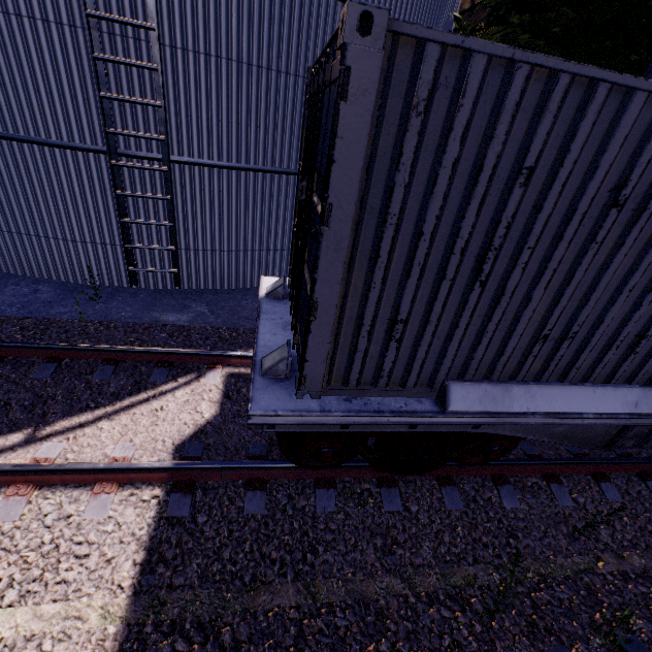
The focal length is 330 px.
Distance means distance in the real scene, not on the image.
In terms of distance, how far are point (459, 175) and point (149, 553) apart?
13.6 ft

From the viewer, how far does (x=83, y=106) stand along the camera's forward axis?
19.0ft

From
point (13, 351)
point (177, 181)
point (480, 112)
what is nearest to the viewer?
point (480, 112)

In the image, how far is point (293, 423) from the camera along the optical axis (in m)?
2.87

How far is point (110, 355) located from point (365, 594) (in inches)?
186

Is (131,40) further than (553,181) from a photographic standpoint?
Yes

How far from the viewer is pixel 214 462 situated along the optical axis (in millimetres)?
3682

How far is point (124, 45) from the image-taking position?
5.45 meters

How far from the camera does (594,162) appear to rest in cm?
225

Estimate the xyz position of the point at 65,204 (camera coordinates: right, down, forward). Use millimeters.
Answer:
(-5155, -2398, 6537)

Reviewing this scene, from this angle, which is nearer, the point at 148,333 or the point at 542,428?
the point at 542,428

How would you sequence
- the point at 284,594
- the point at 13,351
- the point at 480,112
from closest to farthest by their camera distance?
the point at 480,112 → the point at 284,594 → the point at 13,351

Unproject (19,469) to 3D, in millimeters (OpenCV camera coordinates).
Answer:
(-3081, 1446, 3315)

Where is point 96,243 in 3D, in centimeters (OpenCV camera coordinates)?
(-486, -173, 699)

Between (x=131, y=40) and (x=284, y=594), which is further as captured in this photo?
(x=131, y=40)

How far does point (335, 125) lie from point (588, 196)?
1894 mm

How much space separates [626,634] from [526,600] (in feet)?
2.90

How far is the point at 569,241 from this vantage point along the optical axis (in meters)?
2.53

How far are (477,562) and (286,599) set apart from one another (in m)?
2.03

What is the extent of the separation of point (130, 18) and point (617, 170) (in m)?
7.11

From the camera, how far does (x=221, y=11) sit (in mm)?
5572

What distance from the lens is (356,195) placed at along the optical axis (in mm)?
2108

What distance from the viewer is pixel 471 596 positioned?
3241mm
